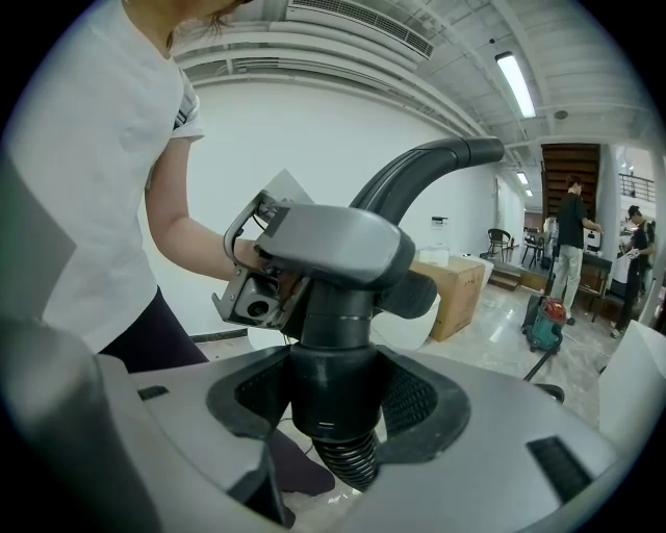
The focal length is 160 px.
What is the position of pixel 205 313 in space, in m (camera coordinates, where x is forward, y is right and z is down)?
(1.213, -1.229, 0.430)

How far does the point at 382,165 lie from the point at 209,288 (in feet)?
7.039

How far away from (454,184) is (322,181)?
2.217 metres

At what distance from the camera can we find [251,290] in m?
0.113

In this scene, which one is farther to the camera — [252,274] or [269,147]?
[269,147]

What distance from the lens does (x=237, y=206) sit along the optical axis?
1167 mm

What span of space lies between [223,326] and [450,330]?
211.6cm

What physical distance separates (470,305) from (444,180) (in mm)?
1867

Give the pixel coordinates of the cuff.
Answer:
(333, 363)

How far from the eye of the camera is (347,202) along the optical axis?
4.874 ft

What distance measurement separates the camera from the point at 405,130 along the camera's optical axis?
1.516m

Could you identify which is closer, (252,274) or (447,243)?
(252,274)

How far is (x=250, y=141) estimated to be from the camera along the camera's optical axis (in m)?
1.053

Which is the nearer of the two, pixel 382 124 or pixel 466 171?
pixel 382 124

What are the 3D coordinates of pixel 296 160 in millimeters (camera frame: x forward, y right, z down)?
(1233, -352, -970)

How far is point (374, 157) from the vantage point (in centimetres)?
147.2

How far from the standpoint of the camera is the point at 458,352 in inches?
40.00

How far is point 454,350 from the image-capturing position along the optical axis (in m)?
1.045
